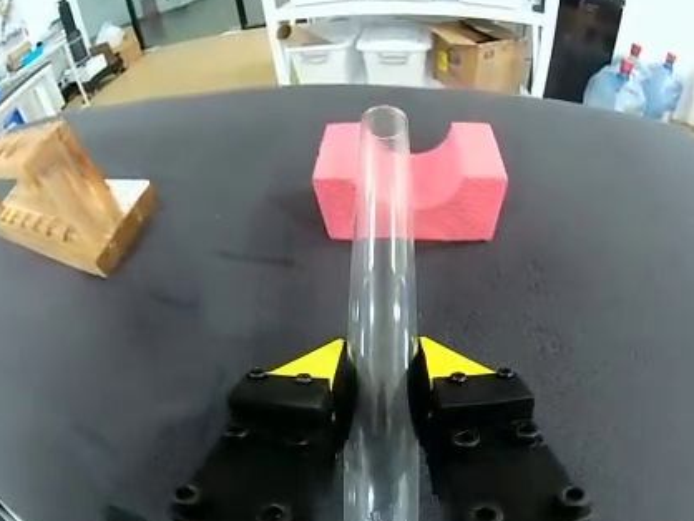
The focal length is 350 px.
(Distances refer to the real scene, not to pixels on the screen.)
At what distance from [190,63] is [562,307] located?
3245 millimetres

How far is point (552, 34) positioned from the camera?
0.952m

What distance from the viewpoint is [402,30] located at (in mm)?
1263

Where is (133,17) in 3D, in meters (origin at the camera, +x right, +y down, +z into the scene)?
(-2.591, -2.600, 2.736)

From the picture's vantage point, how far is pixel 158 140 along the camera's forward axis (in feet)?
0.853

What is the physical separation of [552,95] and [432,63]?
1.924ft

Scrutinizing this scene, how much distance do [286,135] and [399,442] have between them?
20.8 centimetres

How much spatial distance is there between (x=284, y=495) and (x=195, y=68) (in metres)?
3.065

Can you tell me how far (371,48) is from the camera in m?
1.220

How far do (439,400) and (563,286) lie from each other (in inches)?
4.18

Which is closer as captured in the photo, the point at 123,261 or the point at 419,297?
the point at 419,297

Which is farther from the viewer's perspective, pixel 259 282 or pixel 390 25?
pixel 390 25

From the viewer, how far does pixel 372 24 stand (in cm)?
135.5

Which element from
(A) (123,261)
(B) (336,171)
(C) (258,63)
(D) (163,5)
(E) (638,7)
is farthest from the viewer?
(D) (163,5)

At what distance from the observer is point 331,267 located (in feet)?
0.542

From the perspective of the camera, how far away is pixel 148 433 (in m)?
0.124

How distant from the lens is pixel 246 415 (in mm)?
75

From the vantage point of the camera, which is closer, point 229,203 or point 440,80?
point 229,203

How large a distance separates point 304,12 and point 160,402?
4.715 feet

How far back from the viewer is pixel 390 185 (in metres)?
0.124

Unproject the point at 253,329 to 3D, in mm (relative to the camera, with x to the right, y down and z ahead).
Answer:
(-42, 31, 151)

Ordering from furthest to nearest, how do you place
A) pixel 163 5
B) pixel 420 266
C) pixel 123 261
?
pixel 163 5, pixel 123 261, pixel 420 266

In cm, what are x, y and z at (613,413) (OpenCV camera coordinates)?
(10.5, 6.9, 10.4)
